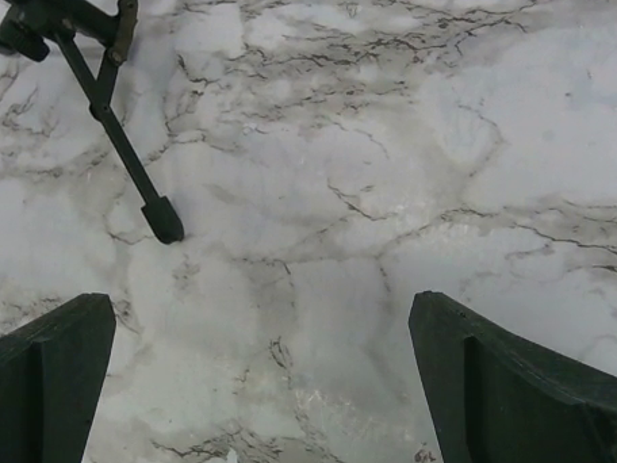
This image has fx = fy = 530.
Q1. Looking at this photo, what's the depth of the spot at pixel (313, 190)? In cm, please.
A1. 22.9 centimetres

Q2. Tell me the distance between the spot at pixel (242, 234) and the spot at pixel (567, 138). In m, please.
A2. 0.135 metres

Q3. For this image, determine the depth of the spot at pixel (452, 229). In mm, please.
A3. 203 millimetres

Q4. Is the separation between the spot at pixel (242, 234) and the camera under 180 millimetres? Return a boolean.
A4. false

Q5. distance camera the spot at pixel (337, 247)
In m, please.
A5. 0.221 metres

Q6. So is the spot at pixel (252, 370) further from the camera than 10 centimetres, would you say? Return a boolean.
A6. true

